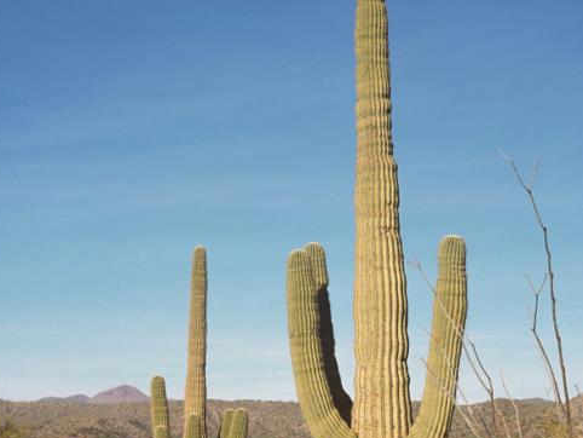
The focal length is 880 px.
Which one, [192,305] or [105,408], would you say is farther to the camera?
[105,408]

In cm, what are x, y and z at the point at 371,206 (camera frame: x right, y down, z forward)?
(88, -13, 985)

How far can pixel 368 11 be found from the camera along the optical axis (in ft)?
35.1

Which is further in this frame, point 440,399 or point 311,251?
point 311,251

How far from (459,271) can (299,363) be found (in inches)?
82.3

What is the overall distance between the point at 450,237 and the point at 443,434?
2.20 metres

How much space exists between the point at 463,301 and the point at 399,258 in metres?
0.84

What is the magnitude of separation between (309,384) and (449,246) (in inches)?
86.8

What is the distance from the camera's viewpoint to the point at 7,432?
24.9 meters

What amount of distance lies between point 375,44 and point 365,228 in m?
2.22

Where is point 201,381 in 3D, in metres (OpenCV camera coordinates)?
(-1.67, 3.01, 16.15)

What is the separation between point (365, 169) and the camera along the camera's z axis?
10042 mm

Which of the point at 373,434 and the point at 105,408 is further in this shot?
the point at 105,408

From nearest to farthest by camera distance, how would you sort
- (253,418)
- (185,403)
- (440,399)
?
(440,399)
(185,403)
(253,418)

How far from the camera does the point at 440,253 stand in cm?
989

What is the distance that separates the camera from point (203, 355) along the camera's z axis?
16.3m

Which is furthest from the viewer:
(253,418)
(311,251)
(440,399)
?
(253,418)

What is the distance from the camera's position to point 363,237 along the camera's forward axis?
993cm

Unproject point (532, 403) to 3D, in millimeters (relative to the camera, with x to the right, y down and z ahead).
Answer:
(13006, 9997, 48317)

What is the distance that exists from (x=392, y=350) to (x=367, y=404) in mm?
647

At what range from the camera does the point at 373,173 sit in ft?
32.6

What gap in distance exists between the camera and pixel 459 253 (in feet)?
32.3

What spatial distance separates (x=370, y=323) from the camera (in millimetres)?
9659
